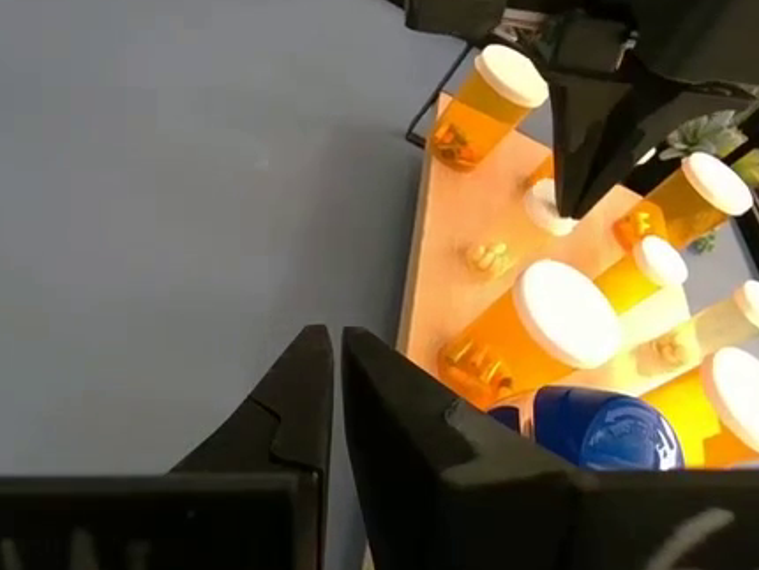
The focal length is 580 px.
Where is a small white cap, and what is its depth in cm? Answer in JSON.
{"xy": [569, 318], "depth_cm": 21.6}
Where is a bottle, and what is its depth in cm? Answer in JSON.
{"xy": [502, 92], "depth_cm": 31.9}
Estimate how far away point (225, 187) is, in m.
0.345
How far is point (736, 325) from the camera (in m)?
0.296
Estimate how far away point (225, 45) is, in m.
0.424
